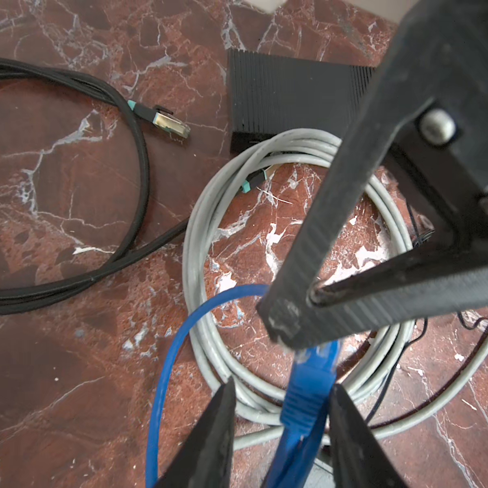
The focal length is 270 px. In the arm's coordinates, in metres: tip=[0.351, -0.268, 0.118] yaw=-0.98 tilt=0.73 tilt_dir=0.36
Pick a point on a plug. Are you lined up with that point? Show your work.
Plug: at (304, 393)
Where the gripper would land, going straight down: (279, 401)
Offset right in the picture ≈ 0.007 m
Offset up in the picture ≈ 0.004 m
Picture right, in the arm's axes = (cos(yaw), sin(yaw)) = (cos(-0.98), sin(-0.98)) = (0.557, -0.830)
Picture up, in the arm's axes = (-sin(yaw), cos(yaw)) = (0.830, 0.557)
Move = offset right · picture right + offset up · picture up = 0.007 · (0.557, -0.830) + 0.004 · (0.830, 0.557) = (0.007, -0.004) m
Goal = tip + move = (0.351, -0.268) + (0.007, -0.004) = (0.358, -0.272) m
Distance to move = √(0.007² + (-0.004)²) = 0.008 m
Lined up (within 0.02 m)? 0.008 < 0.02, so yes
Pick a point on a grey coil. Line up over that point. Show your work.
Grey coil: at (199, 236)
Where the gripper would land, going straight down: (279, 401)
Offset right in the picture ≈ -0.036 m
Offset up in the picture ≈ 0.074 m
Picture right, in the arm's axes = (cos(yaw), sin(yaw)) = (cos(-0.98), sin(-0.98)) = (0.557, -0.830)
Picture up, in the arm's axes = (-sin(yaw), cos(yaw)) = (0.830, 0.557)
Move = offset right · picture right + offset up · picture up = -0.036 · (0.557, -0.830) + 0.074 · (0.830, 0.557) = (0.041, 0.071) m
Goal = tip + move = (0.351, -0.268) + (0.041, 0.071) = (0.392, -0.197) m
Distance to move = √(0.041² + 0.071²) = 0.082 m
Already lined up (within 0.02 m)? 0.082 ≥ 0.02, so no
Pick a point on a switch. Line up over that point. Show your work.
Switch: at (294, 96)
Where the gripper would land, going straight down: (279, 401)
Offset right in the picture ≈ 0.030 m
Offset up in the picture ≈ 0.182 m
Picture right, in the arm's axes = (cos(yaw), sin(yaw)) = (cos(-0.98), sin(-0.98)) = (0.557, -0.830)
Picture up, in the arm's axes = (-sin(yaw), cos(yaw)) = (0.830, 0.557)
Move = offset right · picture right + offset up · picture up = 0.030 · (0.557, -0.830) + 0.182 · (0.830, 0.557) = (0.168, 0.076) m
Goal = tip + move = (0.351, -0.268) + (0.168, 0.076) = (0.519, -0.192) m
Distance to move = √(0.168² + 0.076²) = 0.184 m
Already lined up (within 0.02 m)? 0.184 ≥ 0.02, so no
